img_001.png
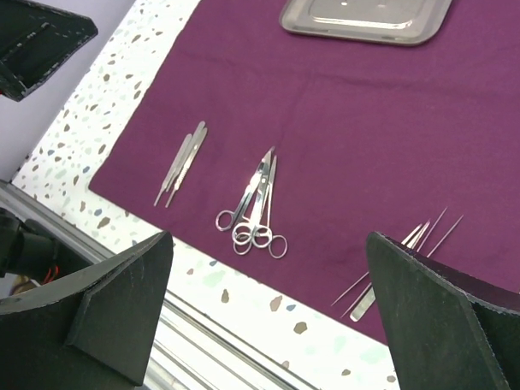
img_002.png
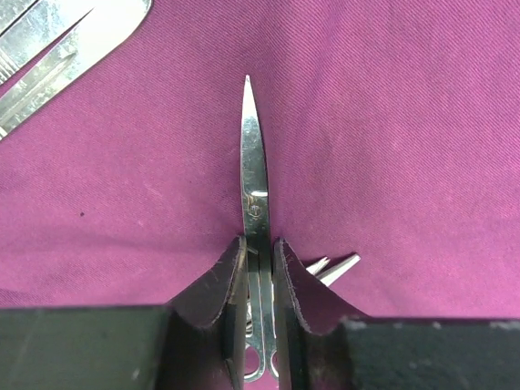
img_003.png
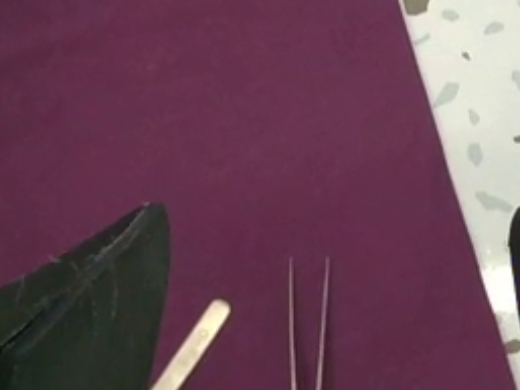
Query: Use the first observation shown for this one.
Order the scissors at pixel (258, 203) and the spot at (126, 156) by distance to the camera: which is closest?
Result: the scissors at pixel (258, 203)
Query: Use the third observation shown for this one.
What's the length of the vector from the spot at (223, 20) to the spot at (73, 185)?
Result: approximately 11.5 centimetres
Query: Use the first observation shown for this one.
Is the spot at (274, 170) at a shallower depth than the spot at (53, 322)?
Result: no
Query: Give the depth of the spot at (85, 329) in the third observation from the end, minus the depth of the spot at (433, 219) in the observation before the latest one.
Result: -6.1 centimetres
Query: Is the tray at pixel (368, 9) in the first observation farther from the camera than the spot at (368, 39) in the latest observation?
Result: yes
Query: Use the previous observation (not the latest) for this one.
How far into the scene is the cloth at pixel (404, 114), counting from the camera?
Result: approximately 12.3 centimetres
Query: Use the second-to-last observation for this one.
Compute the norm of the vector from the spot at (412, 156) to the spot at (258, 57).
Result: approximately 6.5 centimetres
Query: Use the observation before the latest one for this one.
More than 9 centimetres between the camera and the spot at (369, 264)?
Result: yes
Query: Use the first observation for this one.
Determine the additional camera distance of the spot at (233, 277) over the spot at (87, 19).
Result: approximately 16.4 centimetres
